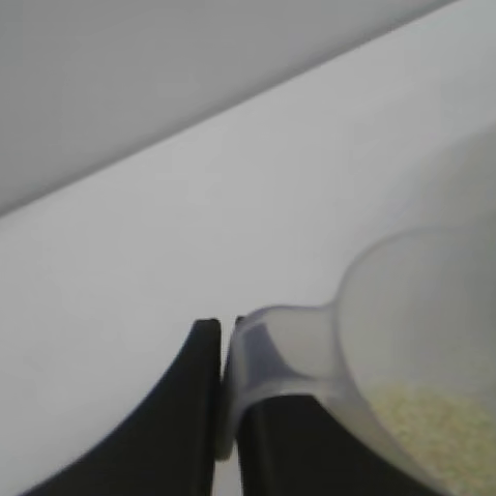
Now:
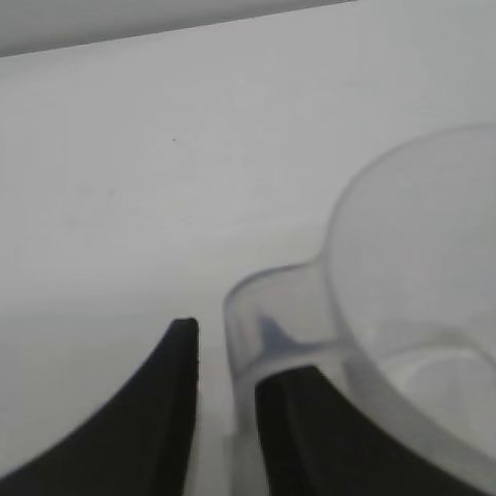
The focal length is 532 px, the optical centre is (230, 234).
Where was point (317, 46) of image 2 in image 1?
[189, 158]
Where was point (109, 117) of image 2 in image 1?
[30, 272]
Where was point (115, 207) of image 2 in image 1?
[50, 352]
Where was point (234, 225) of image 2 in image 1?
[149, 337]
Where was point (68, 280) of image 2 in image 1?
[24, 428]
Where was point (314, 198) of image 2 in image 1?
[207, 294]
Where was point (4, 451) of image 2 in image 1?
out of view
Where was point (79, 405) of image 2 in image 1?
out of view
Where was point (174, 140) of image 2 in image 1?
[88, 276]
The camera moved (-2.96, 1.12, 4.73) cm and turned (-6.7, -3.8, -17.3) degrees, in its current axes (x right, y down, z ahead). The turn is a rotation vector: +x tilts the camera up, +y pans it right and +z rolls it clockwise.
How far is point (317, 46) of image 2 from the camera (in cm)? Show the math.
In image 1: (189, 158)
Lens distortion: small
Without the rotation = (189, 158) rotated by (6.7, 3.8, 17.3) degrees = (258, 91)
Disparity in x = 258 − 317 = -59 px
Pixels from centre = 258 − 230 = 28 px
Depth = (focal length × move right − pixels from centre × move ahead) ÷ disparity = (532 × (-2.96) − 28 × 4.73) ÷ (-59) = (-1574.72 − 132.44) ÷ (-59) = -1707.16 ÷ (-59) = 28.9 cm
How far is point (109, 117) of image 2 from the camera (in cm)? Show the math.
In image 1: (30, 272)
Lens distortion: small
Without the rotation = (30, 272) rotated by (6.7, 3.8, 17.3) degrees = (75, 156)
Disparity in y = 156 − 117 = 39 px
Pixels from centre = 156 − 234 = -78 px
Depth = (focal length × move down − pixels from centre × move ahead) ÷ disparity = (532 × 1.12 − (-78) × 4.73) ÷ 39 = (595.84 − (-368.94)) ÷ 39 = 964.78 ÷ 39 = 24.7 cm
